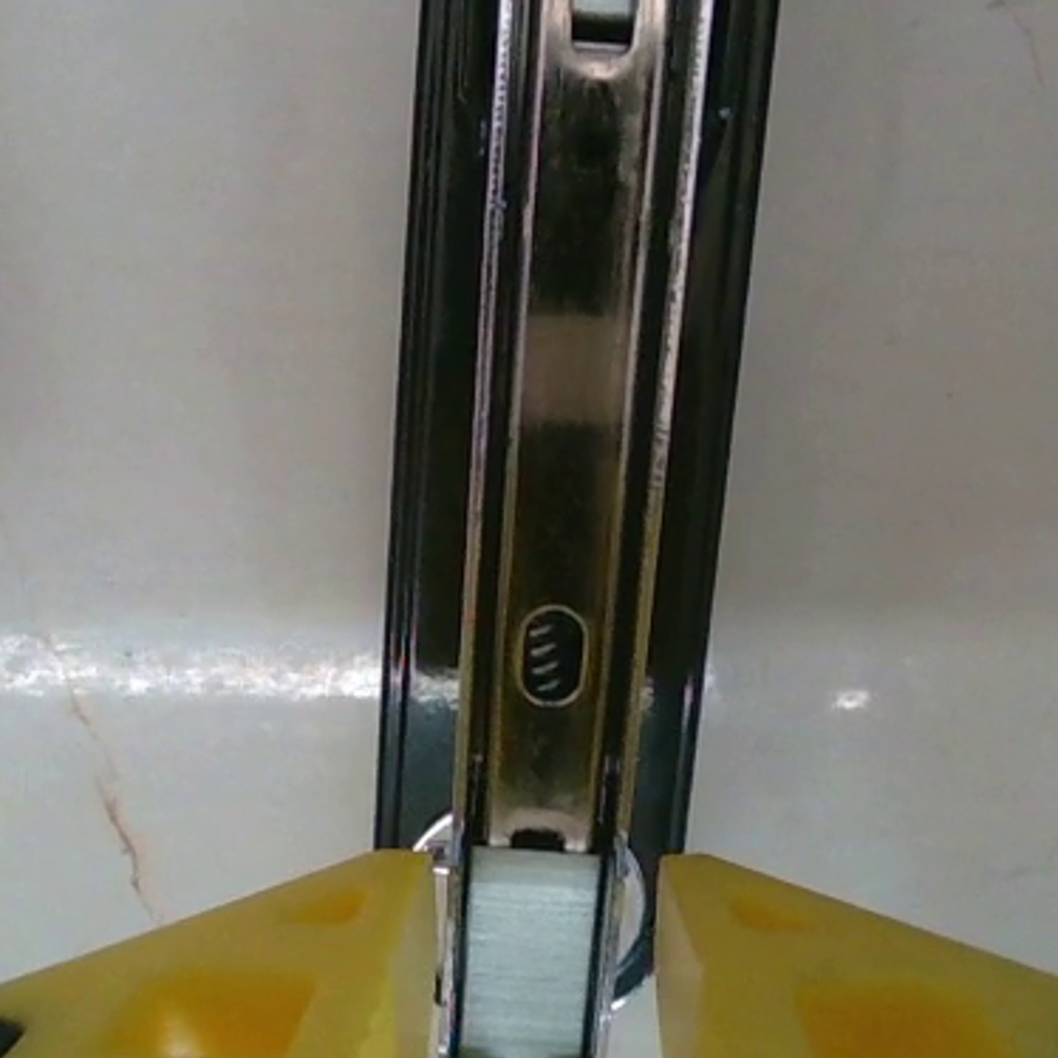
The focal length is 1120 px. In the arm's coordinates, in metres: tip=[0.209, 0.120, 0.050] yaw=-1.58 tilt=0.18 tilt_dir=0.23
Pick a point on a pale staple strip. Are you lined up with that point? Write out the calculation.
Pale staple strip: at (533, 963)
Spot straight below the gripper: (549, 882)
Gap right in the image ≈ -0.002 m
Gap up in the image ≈ -0.009 m
Image right, in the arm's axes = (cos(yaw), sin(yaw)) = (cos(-1.58), sin(-1.58)) = (-0.009, -1.000)
Image up, in the arm's axes = (-sin(yaw), cos(yaw)) = (1.000, -0.009)
Move = gap right × image right + gap up × image up = -0.002 × (-0.009, -1.000) + (-0.009) × (1.000, -0.009) = (-0.009, 0.002) m
New position = tip + move = (0.209, 0.120) + (-0.009, 0.002) = (0.200, 0.122) m
Distance to move = √((-0.009)² + 0.002²) = 0.009 m
Lined up (within 0.02 m)? 0.009 < 0.02, so yes
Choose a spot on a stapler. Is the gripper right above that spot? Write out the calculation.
Stapler: at (581, 340)
Spot straight below the gripper: (549, 882)
Gap right in the image ≈ 0.002 m
Gap up in the image ≈ 0.047 m
Image right, in the arm's axes = (cos(yaw), sin(yaw)) = (cos(-1.58), sin(-1.58)) = (-0.009, -1.000)
Image up, in the arm's axes = (-sin(yaw), cos(yaw)) = (1.000, -0.009)
Move = gap right × image right + gap up × image up = 0.002 × (-0.009, -1.000) + 0.047 × (1.000, -0.009) = (0.047, -0.002) m
New position = tip + move = (0.209, 0.120) + (0.047, -0.002) = (0.256, 0.118) m
Distance to move = √(0.047² + (-0.002)²) = 0.047 m
Lined up (within 0.02 m)? 0.047 ≥ 0.02, so no
